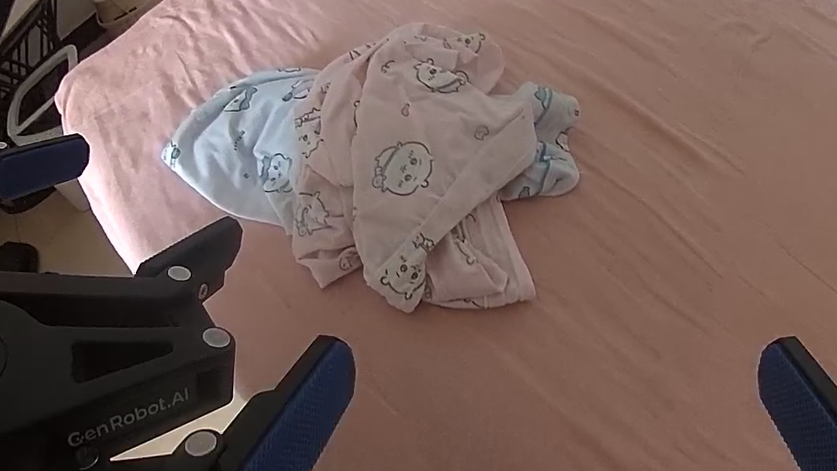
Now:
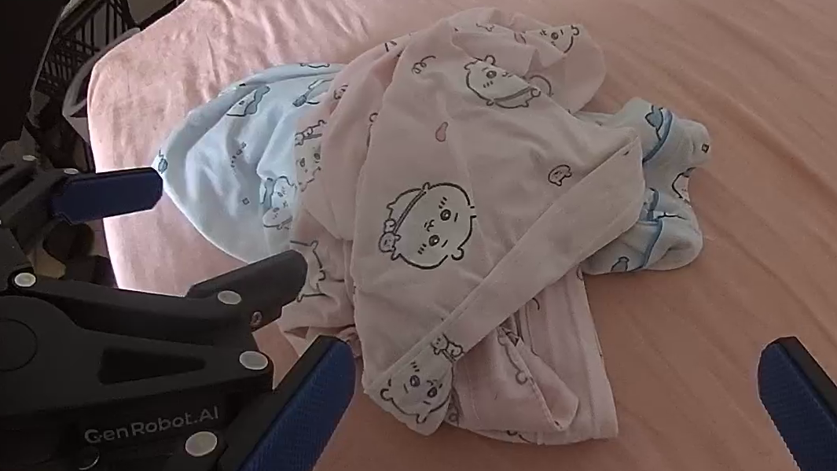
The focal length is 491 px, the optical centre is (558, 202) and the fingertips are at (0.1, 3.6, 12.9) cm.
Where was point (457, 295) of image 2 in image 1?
[426, 208]
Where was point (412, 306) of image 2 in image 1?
[398, 219]
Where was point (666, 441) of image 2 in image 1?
[570, 304]
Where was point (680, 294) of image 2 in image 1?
[567, 210]
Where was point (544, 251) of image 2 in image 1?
[476, 180]
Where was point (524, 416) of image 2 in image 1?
[475, 283]
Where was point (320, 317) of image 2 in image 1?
[328, 241]
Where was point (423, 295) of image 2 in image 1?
[405, 210]
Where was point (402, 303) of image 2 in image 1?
[391, 219]
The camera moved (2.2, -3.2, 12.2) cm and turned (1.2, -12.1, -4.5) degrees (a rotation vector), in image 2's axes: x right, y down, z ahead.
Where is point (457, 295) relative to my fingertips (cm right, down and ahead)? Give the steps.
Match in image 1: (426, 208)
Lens distortion: small
With the camera's turn undone = (426, 208) rotated by (-1.2, 12.1, 4.5) degrees = (532, 212)
Parallax in y = 212 - 295 = -83 px
Pixels from centre = 212 - 202 = 10 px
Depth = (focal length × move down - pixels from centre × move ahead) / parallax = (491 × (-3.2) - 10 × 12.2) / (-83) = (-1571.2 - 122) / (-83) = -1693.2 / (-83) = 20.4 cm
Right of the camera = (x - centre x) × depth / focal length = (457 - 558) × 20.4 / 491 = -4.2 cm
Down from the camera = (y - centre y) × depth / focal length = (295 - 202) × 20.4 / 491 = 3.9 cm
From the fingertips = (right, down, depth) - fingertips = (-4.2, 3.9, 20.4) - (0.1, 3.6, 12.9) = (-4.3, 0.3, 7.5) cm
Is that point where the fingertips would close? no
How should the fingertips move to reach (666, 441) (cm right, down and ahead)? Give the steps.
Match in image 1: (570, 304)
Lens distortion: too large to triangulate
Depth by eye ≈ 21.1 cm
Right of the camera ≈ 5.2 cm
Down from the camera ≈ 11.4 cm
From the fingertips = (right, down, depth) - fingertips = (5.2, 11.4, 21.1) - (0.1, 3.6, 12.9) = (5.1, 7.8, 8.2) cm
Is that point where the fingertips would close? no
